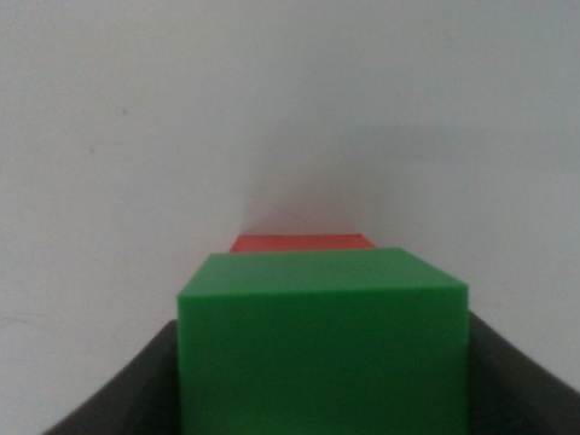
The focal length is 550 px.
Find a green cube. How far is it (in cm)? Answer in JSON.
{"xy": [324, 331], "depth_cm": 9.3}
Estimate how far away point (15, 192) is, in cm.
20.3
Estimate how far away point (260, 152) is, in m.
0.211
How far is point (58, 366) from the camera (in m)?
0.209
